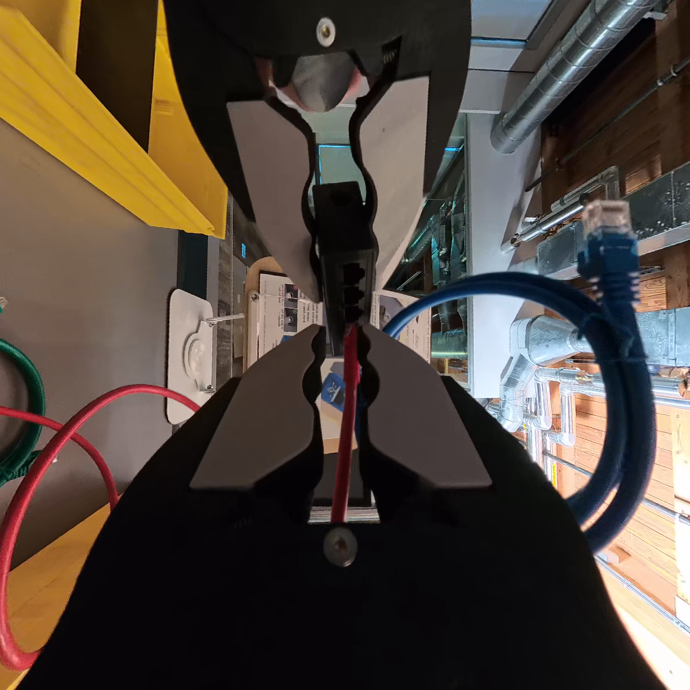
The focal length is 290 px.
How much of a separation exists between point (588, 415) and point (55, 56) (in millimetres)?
3718

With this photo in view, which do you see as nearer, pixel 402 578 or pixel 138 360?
pixel 402 578

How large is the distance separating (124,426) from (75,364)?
0.358 feet

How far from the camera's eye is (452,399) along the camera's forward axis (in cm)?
8.6

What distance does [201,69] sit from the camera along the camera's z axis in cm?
9.1

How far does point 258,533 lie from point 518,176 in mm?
3860

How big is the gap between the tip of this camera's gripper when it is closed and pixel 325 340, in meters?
0.02

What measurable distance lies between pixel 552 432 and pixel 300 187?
331.1cm

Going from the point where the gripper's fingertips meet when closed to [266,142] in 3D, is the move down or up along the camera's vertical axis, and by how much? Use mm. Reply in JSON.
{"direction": "up", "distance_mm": 67}

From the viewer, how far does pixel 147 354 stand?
1.353 feet

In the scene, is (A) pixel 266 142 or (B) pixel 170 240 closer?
(A) pixel 266 142

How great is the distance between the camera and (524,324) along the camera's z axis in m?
2.73

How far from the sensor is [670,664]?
1.63 metres

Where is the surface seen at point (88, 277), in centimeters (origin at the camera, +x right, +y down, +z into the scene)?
(-27.6, -7.2, 31.2)

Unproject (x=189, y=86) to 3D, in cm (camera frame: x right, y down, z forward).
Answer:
(-5.0, -8.3, 9.3)

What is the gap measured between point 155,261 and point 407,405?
0.48 metres

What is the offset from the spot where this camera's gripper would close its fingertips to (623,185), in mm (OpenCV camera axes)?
(1945, -1102, 1874)

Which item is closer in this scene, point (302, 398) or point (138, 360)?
point (302, 398)

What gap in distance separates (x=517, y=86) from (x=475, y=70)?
0.45 meters

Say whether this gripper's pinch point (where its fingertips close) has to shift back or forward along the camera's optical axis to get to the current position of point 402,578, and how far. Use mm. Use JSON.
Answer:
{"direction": "back", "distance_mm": 99}

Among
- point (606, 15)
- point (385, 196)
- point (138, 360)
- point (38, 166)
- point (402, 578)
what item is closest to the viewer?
point (402, 578)

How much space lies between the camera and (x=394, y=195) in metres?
0.12

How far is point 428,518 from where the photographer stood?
5.8cm

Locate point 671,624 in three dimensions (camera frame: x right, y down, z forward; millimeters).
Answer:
(2012, 1722, 1784)

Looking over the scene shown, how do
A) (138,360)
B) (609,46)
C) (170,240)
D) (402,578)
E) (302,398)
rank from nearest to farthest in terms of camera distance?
(402,578) → (302,398) → (138,360) → (170,240) → (609,46)

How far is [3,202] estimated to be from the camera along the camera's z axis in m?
0.23

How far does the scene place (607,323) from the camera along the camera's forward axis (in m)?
0.10
